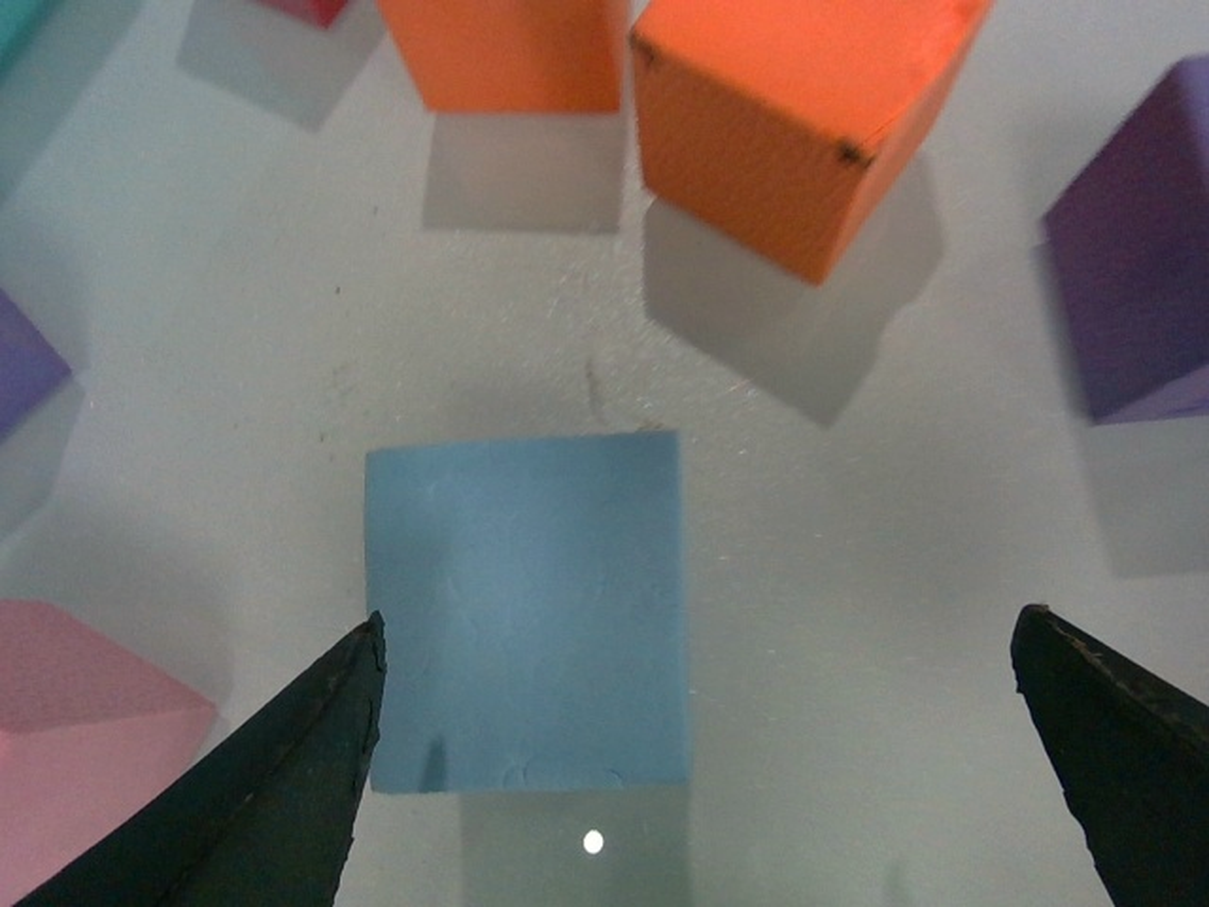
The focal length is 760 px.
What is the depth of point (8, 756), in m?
0.136
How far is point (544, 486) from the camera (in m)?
0.135
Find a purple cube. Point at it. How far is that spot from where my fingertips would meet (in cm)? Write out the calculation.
Where the fingertips would meet: pixel (664, 631), depth ≈ 10.0 cm
Purple cube: pixel (1126, 227), depth ≈ 16.9 cm
Forward = object depth - fingertip depth = 16.9 - 10.0 = 6.9 cm
Right of the fingertips ≈ 11.0 cm
Down from the fingertips ≈ -7.6 cm
Straight-line distance = √(forward² + right² + down²) = √(6.9² + 11.0² + (-7.6)²) = 15.0 cm
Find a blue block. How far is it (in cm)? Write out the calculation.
Position in the image: (526, 562)
Opposite edges: (521, 440), (530, 788)
Apparent span = √((530 - 521)² + (788 - 440)²) = 348 px
Physical span ≈ 6.0 cm
Distance from the camera = focal length × physical span / apparent span = 760 × 6.0 / 348 = 13.1 cm
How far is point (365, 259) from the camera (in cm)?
22.7
